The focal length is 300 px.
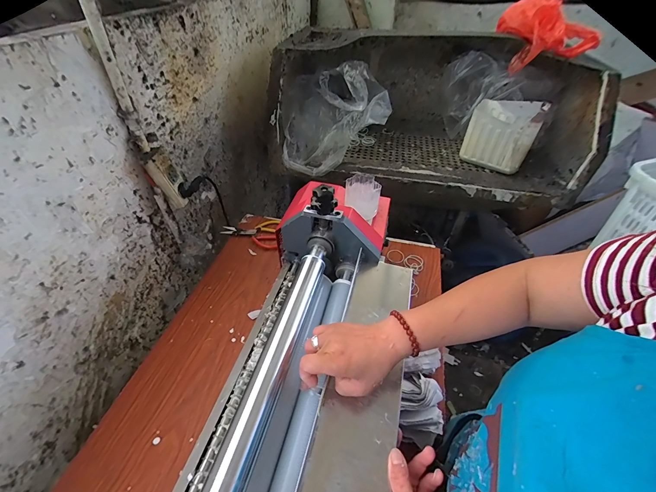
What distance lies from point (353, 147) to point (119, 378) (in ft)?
3.304

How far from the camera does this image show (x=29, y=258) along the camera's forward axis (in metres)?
0.470

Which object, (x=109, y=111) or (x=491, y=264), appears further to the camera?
(x=491, y=264)

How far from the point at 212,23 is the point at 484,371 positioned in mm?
1646

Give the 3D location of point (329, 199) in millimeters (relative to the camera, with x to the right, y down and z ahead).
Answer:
(2, -78, 499)

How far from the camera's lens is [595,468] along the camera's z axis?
18.7cm

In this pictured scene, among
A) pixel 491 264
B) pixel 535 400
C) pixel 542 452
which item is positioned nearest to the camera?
pixel 542 452

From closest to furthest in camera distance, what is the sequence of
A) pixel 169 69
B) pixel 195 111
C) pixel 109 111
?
pixel 109 111, pixel 169 69, pixel 195 111

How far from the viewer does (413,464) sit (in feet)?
1.201

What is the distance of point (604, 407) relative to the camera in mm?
201

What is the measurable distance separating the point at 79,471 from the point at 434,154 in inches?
48.78

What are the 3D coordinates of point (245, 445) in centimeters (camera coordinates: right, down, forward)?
(-9.1, 22.2, 33.1)

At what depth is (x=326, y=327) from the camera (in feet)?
1.352

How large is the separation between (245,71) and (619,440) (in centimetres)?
123.8

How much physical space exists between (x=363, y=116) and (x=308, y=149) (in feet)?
0.768

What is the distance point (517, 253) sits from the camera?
48.92 inches

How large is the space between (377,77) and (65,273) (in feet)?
4.254

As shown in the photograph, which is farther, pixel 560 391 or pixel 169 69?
pixel 169 69

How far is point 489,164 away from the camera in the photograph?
3.343ft

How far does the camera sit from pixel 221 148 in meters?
0.971

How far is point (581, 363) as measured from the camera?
9.22 inches

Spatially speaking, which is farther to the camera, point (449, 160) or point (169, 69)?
point (449, 160)

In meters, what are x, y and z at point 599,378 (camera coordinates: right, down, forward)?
(0.196, 0.096, 0.216)
